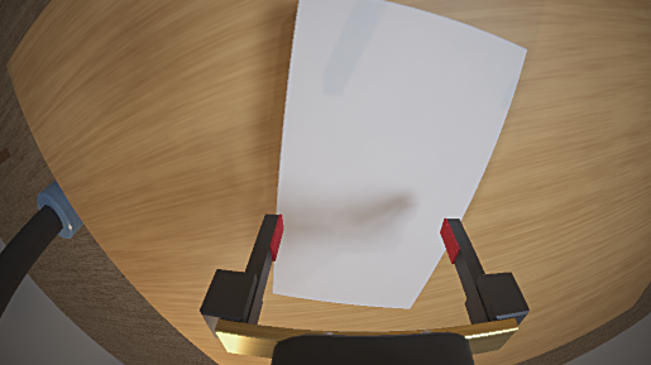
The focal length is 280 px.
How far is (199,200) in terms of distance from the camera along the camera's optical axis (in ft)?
0.917

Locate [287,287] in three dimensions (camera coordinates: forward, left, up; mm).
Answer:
(253, 36, -98)

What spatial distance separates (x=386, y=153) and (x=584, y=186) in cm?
28.2

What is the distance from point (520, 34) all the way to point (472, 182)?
135 mm

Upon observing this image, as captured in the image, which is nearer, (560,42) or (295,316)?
(560,42)

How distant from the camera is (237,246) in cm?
31.2

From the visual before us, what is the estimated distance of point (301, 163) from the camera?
0.184 m

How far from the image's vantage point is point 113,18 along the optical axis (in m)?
0.180

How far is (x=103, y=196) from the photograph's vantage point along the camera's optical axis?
0.289 meters

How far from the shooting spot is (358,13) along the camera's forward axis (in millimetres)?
133

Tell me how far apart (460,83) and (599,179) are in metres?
0.278

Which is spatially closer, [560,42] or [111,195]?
[560,42]

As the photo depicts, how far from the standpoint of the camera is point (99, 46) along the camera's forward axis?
19.3 cm

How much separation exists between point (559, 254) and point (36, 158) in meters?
2.416

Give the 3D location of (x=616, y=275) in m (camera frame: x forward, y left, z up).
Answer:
(0.338, -0.592, -0.191)

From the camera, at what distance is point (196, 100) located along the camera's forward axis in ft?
0.732

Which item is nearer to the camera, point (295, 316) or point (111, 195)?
point (111, 195)
